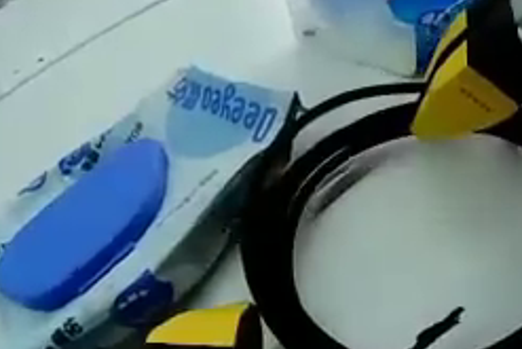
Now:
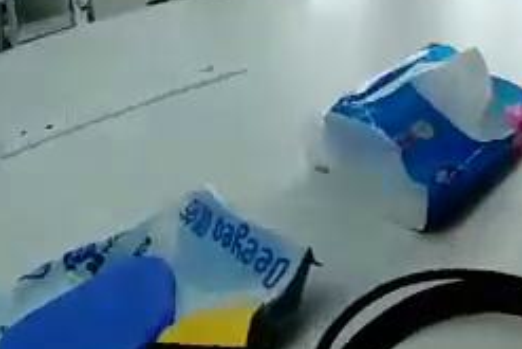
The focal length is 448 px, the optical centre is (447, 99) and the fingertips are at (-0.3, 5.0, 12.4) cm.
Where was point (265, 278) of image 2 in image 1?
[254, 132]
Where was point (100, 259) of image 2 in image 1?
[94, 155]
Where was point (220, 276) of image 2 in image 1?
[211, 140]
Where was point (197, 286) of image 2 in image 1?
[188, 156]
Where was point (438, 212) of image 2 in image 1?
[426, 54]
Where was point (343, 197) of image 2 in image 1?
[330, 52]
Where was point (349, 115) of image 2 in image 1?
out of view
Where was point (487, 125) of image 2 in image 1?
out of view
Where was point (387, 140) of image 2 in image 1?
out of view
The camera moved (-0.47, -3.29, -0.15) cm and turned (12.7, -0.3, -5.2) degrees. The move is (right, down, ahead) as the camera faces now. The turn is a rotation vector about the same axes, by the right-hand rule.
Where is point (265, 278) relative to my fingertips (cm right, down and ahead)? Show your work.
In image 1: (254, 132)
Lens distortion: too large to triangulate
Estimated depth ≈ 17.2 cm
Right of the camera ≈ -7.9 cm
Down from the camera ≈ 7.8 cm
Offset = (right, down, depth) - fingertips = (-7.9, 7.8, 17.2) - (-0.3, 5.0, 12.4) = (-7.6, 2.8, 4.8) cm
Is that point where the fingertips would close? no
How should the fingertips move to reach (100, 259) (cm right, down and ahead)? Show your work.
In image 1: (94, 155)
Lens distortion: too large to triangulate
Estimated depth ≈ 17.4 cm
Right of the camera ≈ -18.5 cm
Down from the camera ≈ 8.5 cm
Offset = (right, down, depth) - fingertips = (-18.5, 8.5, 17.4) - (-0.3, 5.0, 12.4) = (-18.2, 3.5, 5.0) cm
Is that point where the fingertips would close? no
